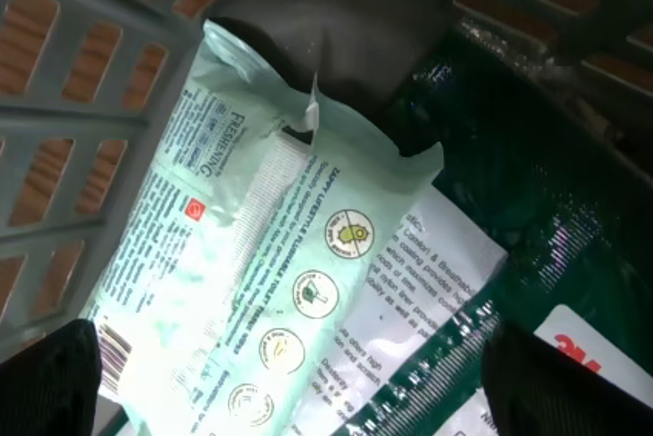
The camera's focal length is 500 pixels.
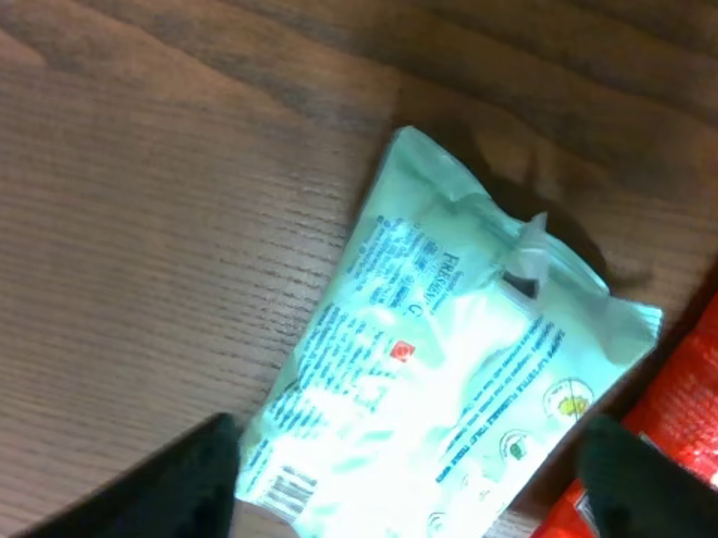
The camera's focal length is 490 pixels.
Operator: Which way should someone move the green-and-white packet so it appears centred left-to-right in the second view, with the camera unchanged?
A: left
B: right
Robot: A
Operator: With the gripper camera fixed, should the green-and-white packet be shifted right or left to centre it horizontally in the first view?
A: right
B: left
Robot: A
